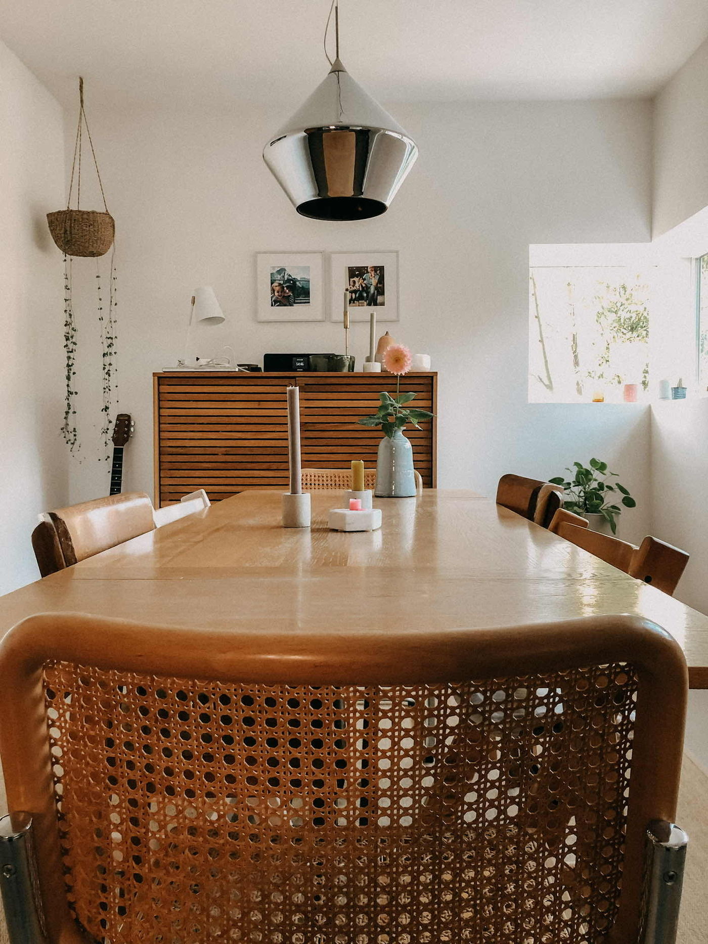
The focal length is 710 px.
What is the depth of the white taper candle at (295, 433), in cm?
161.0
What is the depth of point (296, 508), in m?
1.683
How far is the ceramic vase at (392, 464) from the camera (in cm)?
231.8
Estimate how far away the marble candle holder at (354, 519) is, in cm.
160.9
